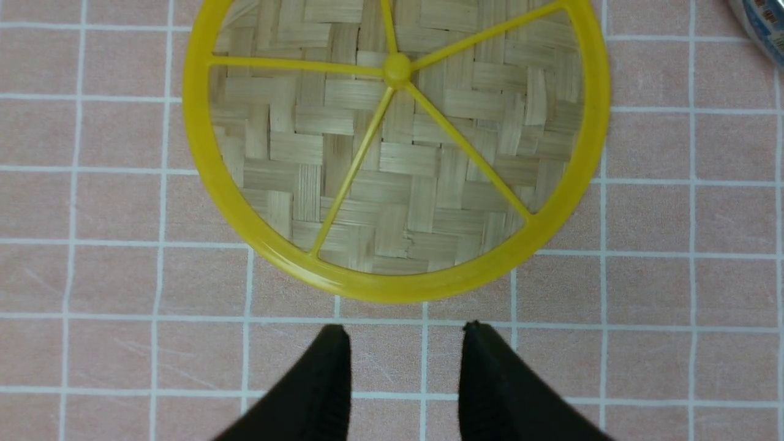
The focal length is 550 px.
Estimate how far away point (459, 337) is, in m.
0.294
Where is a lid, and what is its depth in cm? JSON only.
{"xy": [399, 154], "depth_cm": 26.9}
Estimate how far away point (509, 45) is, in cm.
27.5
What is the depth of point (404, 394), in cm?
29.2
